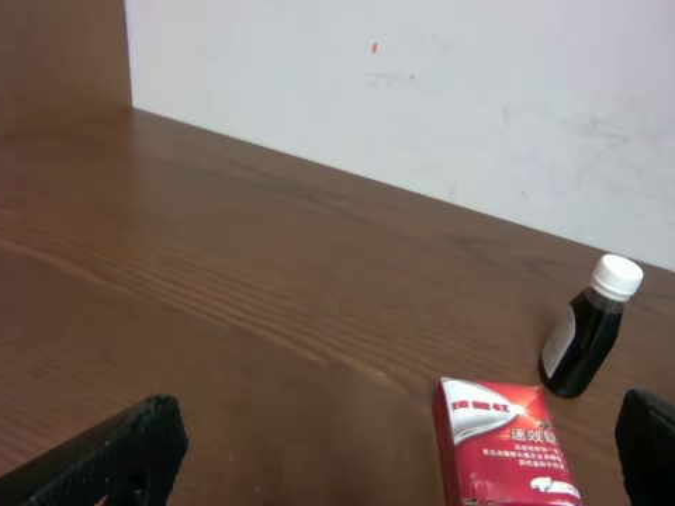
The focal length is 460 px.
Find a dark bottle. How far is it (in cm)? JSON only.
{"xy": [585, 332], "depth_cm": 32.8}
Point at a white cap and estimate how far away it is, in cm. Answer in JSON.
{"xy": [616, 274], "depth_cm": 30.8}
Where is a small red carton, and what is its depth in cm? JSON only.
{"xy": [504, 461], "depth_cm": 24.8}
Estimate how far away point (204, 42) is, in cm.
60.5
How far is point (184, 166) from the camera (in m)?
0.556
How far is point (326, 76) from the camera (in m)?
0.582
